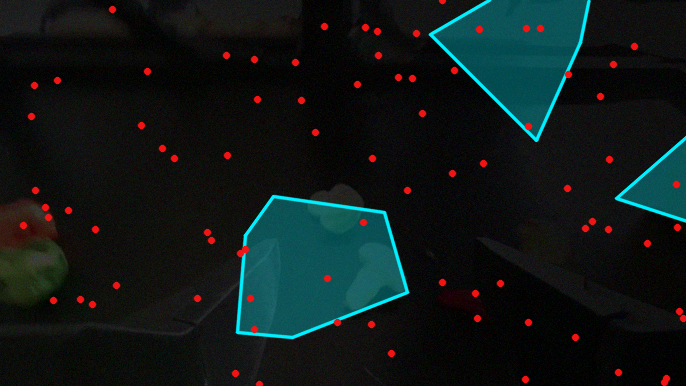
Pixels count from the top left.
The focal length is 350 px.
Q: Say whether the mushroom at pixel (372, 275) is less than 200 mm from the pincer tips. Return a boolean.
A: true
